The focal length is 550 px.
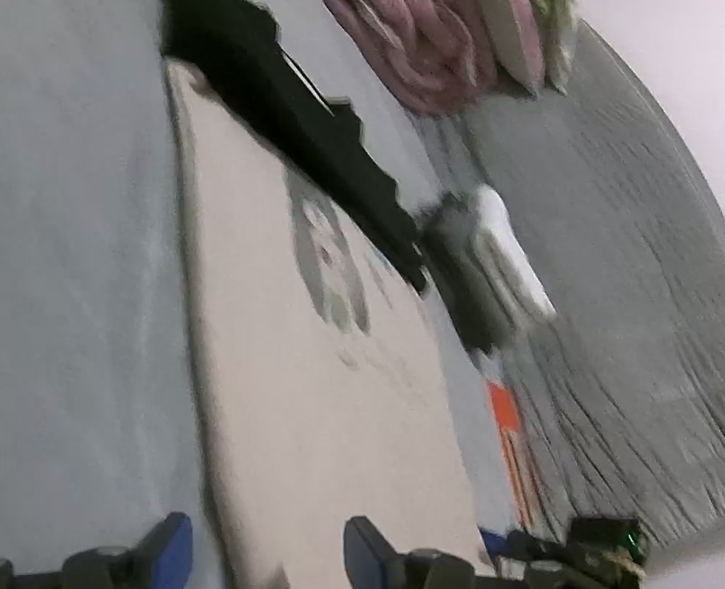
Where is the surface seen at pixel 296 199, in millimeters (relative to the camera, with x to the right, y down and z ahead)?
(-38, -57, 327)

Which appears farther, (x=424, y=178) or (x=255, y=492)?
(x=424, y=178)

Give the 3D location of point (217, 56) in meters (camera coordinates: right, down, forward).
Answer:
(-0.068, -0.126, 0.262)

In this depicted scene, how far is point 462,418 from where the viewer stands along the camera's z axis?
0.588 meters

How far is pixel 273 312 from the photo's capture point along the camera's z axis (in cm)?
23.9

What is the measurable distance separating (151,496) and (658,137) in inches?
56.05

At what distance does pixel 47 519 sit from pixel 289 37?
0.542 metres

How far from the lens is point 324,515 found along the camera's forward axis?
21.2cm

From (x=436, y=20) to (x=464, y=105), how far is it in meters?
0.269

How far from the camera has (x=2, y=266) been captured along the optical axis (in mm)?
115

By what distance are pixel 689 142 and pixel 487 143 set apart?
562 millimetres

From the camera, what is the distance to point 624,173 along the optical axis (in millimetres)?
1182

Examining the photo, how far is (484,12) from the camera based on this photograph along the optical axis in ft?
3.562

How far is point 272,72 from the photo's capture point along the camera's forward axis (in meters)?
0.309

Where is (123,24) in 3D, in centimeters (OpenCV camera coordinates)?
(-10.2, -13.1, 21.9)

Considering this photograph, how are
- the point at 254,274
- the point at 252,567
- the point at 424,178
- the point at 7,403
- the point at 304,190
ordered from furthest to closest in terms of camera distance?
the point at 424,178
the point at 304,190
the point at 254,274
the point at 252,567
the point at 7,403

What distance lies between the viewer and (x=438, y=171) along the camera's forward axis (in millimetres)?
1248

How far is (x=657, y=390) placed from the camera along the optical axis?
97.0 cm

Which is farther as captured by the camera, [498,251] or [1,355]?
[498,251]

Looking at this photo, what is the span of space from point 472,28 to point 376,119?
505 mm

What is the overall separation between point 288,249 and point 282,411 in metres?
0.100

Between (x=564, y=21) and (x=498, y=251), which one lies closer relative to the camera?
(x=498, y=251)

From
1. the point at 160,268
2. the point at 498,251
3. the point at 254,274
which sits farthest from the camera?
the point at 498,251
